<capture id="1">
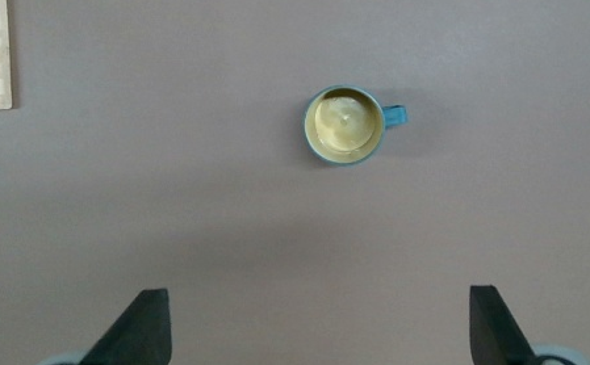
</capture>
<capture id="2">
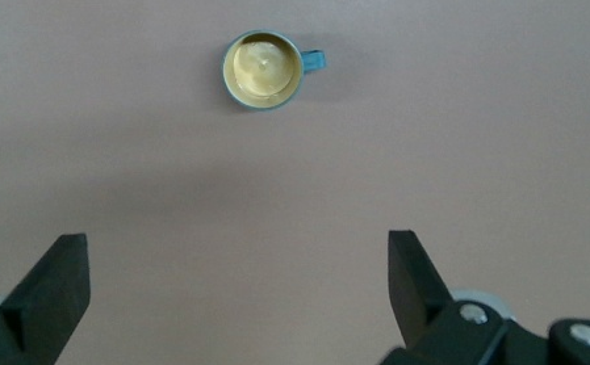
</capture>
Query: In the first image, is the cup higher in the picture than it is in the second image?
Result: no
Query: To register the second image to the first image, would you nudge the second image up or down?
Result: down
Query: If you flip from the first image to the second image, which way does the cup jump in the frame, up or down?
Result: up
